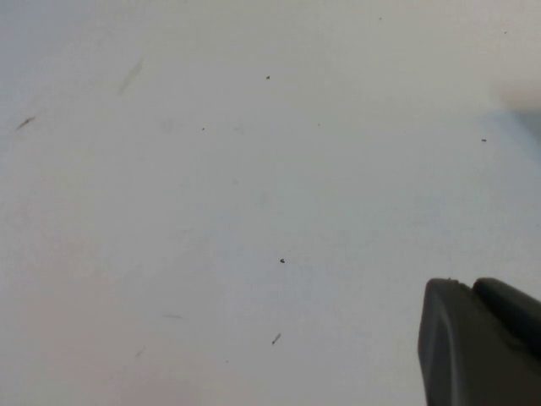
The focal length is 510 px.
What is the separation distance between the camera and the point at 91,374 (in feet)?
0.779

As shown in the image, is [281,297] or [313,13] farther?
[313,13]

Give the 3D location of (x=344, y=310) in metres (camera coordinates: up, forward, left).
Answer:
(-0.047, 0.237, -0.036)

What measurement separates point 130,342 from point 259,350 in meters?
0.063

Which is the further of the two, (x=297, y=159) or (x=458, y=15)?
(x=458, y=15)

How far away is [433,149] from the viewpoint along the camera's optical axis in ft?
0.975

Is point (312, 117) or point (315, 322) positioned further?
point (312, 117)

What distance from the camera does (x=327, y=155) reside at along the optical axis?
0.306 m

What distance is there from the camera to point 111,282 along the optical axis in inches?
10.58

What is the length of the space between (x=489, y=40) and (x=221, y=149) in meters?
0.209

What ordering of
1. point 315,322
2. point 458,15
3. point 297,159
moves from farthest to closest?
point 458,15, point 297,159, point 315,322

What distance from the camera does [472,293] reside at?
102mm

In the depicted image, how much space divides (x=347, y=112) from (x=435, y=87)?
61 millimetres

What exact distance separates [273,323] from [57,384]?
0.337 feet

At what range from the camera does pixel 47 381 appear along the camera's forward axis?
23.8cm

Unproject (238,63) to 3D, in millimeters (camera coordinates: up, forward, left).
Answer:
(113, 393, 22)

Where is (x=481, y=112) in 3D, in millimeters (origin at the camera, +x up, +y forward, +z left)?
(60, 313, -130)

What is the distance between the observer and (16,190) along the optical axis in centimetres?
32.6

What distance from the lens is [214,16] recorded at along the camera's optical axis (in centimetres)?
45.2

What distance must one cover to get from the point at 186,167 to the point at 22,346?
13.3 cm

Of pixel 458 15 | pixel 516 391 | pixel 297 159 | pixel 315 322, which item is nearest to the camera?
pixel 516 391

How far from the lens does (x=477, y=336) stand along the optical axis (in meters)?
0.086

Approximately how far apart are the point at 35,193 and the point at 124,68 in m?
0.136
